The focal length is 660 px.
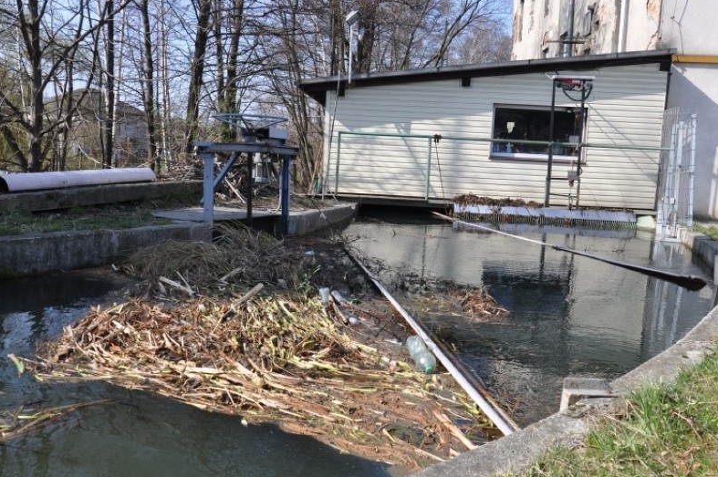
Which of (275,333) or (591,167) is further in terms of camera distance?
(591,167)

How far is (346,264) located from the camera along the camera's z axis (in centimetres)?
725

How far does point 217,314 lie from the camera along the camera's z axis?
185 inches

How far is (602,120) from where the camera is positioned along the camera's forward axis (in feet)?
51.4

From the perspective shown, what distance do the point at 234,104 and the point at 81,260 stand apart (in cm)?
1131

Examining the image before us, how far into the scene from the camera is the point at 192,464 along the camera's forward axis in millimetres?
2929

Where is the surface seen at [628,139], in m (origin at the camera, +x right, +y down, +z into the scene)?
(6.35, -2.33, 15.67)

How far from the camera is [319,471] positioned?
2.92 metres

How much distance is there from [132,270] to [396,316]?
2787 mm

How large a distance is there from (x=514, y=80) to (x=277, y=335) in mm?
12731

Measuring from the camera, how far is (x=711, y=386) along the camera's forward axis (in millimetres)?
3006

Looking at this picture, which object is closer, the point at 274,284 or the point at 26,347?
the point at 26,347

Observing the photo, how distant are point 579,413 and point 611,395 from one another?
259 millimetres

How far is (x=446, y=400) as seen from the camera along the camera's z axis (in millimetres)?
3742

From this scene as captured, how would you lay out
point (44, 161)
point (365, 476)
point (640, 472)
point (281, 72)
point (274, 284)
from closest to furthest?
1. point (640, 472)
2. point (365, 476)
3. point (274, 284)
4. point (44, 161)
5. point (281, 72)

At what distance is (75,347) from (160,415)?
1145 millimetres

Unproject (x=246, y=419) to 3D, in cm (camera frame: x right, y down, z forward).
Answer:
(-57, 93, 338)

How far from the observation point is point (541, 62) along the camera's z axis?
15193mm

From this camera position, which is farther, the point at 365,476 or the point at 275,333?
the point at 275,333

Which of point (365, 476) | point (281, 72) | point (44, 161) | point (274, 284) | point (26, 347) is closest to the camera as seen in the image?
point (365, 476)

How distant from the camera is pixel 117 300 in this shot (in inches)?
212

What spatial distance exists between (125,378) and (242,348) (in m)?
0.73

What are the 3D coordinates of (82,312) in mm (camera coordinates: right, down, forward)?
(-2187, 585, 5204)
